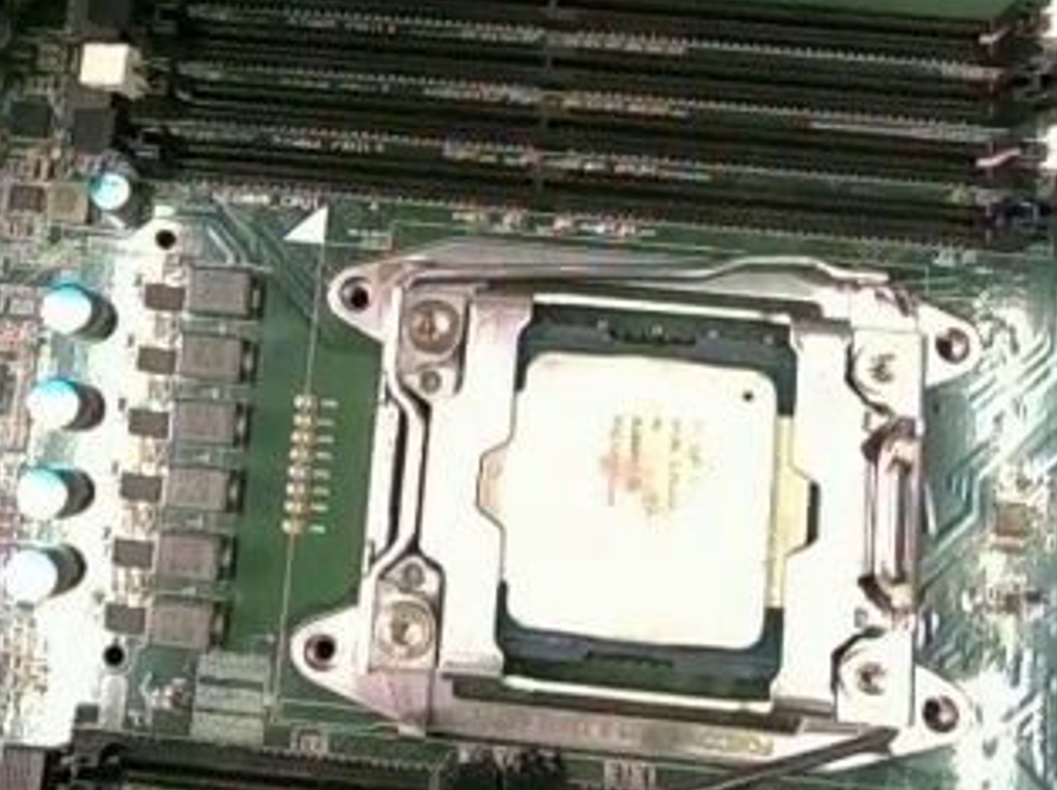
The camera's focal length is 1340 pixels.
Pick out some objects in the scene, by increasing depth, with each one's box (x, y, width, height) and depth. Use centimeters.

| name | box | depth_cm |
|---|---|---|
| black RAM slot | [145, 145, 902, 105] | 20.1 |
| black RAM slot | [162, 105, 875, 84] | 21.4 |
| black RAM slot | [149, 30, 891, 98] | 21.6 |
| black RAM slot | [138, 68, 865, 77] | 21.9 |

